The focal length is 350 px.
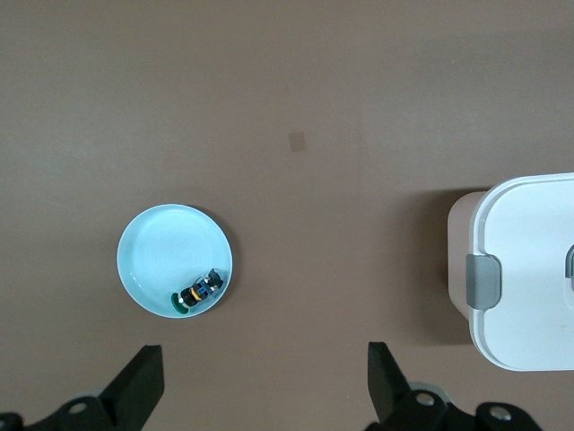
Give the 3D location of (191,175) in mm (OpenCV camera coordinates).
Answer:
(-156, -70, 552)

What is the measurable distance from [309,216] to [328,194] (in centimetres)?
4.6

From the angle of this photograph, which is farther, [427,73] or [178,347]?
[178,347]

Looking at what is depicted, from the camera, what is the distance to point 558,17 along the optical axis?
20.13 inches

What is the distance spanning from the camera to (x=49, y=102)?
546 mm

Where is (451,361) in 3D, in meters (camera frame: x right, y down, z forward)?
(0.269, 0.236, 0.573)

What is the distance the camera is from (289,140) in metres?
0.542

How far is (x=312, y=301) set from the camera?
56.9cm

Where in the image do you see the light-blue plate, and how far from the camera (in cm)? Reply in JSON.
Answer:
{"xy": [161, 251], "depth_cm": 56.7}

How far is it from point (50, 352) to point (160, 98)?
47.0cm

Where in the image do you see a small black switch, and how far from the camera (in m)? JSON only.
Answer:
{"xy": [199, 291], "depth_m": 0.533}

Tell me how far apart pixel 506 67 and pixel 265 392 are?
644mm

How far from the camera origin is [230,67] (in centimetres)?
53.2

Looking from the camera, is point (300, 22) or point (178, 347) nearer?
point (300, 22)

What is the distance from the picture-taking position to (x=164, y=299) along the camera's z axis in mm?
574

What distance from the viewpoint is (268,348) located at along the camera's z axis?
580 millimetres

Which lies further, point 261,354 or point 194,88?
point 261,354

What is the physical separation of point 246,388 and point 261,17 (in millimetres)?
597

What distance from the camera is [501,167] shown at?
0.536 meters
